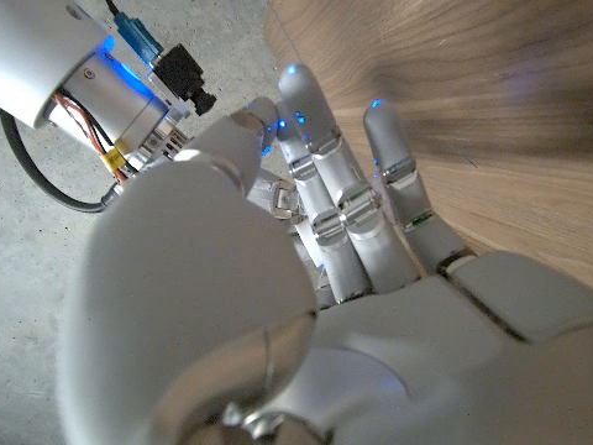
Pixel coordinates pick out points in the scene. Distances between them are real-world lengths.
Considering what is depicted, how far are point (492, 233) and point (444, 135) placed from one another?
0.401ft

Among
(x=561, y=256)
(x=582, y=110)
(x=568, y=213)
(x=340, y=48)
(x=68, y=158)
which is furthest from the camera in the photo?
(x=68, y=158)

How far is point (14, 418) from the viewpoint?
910 mm

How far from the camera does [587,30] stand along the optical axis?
12.7cm

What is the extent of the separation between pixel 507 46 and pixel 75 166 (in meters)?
0.910

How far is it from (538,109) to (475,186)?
0.390 ft

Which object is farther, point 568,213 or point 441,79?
point 441,79

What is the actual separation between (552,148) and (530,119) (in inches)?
0.95

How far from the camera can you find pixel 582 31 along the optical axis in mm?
129

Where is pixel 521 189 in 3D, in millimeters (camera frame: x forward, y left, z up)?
(225, -195, 26)

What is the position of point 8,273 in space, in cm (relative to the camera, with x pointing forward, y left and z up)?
(79.5, 77.1, -12.8)

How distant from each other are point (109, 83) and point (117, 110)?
15mm

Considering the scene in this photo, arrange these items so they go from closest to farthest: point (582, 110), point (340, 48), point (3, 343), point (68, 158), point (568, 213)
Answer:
1. point (582, 110)
2. point (568, 213)
3. point (340, 48)
4. point (68, 158)
5. point (3, 343)

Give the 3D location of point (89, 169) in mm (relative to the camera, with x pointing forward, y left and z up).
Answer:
(761, 535, 124)

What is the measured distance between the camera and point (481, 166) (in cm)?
25.5

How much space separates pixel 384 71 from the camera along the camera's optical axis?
0.308 metres

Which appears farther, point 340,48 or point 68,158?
point 68,158

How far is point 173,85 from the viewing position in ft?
0.658

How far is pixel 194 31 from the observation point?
2.366ft

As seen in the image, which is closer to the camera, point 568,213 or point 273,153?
point 568,213

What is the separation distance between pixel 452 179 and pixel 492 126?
0.105m

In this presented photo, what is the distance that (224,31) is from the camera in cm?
73.1

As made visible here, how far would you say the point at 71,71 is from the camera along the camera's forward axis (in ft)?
0.559
